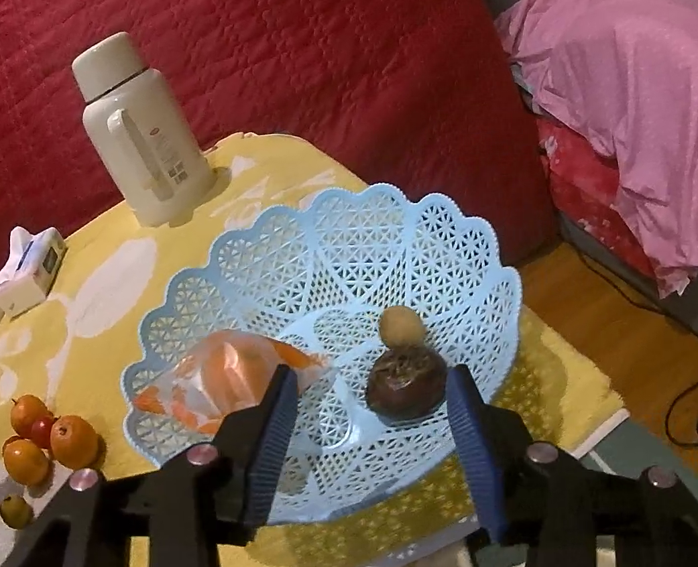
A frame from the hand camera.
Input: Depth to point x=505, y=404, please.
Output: 19.5cm
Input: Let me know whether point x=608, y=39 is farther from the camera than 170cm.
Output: No
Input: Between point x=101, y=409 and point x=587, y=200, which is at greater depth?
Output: Point x=587, y=200
